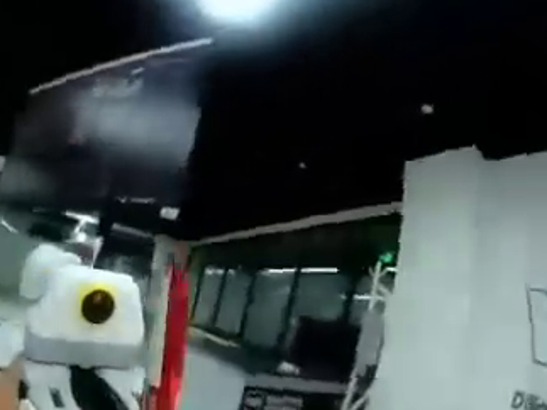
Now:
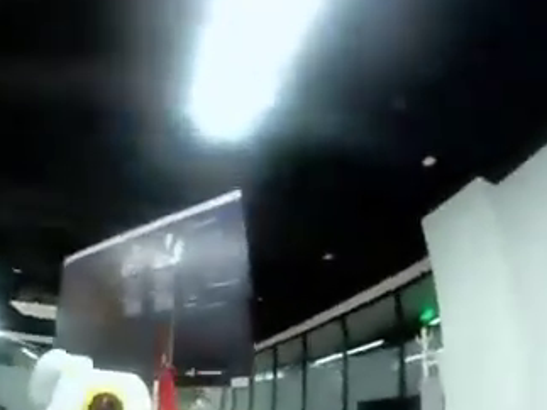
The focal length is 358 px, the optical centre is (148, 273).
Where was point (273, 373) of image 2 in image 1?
[224, 270]
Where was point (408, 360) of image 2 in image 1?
[358, 297]
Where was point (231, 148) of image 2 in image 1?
[229, 33]
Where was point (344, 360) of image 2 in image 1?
[296, 276]
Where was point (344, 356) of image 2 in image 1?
[297, 273]
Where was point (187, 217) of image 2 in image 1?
[156, 57]
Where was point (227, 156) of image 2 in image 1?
[223, 40]
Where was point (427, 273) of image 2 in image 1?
[397, 216]
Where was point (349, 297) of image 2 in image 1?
[315, 214]
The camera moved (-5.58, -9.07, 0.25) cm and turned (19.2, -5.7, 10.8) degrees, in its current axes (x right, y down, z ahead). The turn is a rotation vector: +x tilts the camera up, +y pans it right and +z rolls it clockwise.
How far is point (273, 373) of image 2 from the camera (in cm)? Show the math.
In image 1: (224, 270)
Lens distortion: too large to triangulate
Depth by eye ≈ 515.3 cm
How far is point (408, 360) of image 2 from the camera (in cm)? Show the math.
In image 1: (358, 297)
Lens distortion: too large to triangulate
Depth by eye ≈ 272.3 cm
